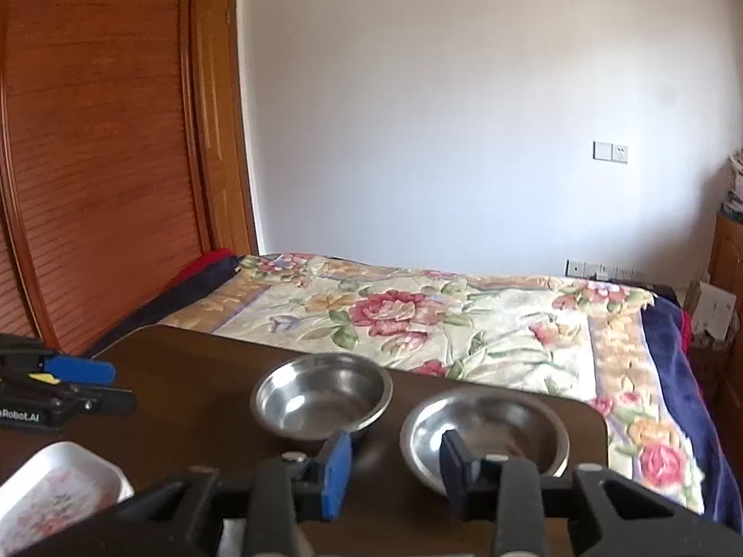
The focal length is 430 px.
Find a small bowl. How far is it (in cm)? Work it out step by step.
Position in the image: (313, 397)
Opposite edges: (252, 405), (392, 390)
Span in the image = √((392 − 252)² + (405 − 390)²) = 141 px
Real span ≈ 12.8 cm
Distance = focal length × real span ÷ span in the image = 430 × 12.8 ÷ 141 = 39.0 cm
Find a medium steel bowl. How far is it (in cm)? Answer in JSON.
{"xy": [502, 425], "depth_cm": 35.4}
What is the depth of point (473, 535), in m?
0.286
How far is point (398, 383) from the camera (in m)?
0.459
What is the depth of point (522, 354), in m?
0.987
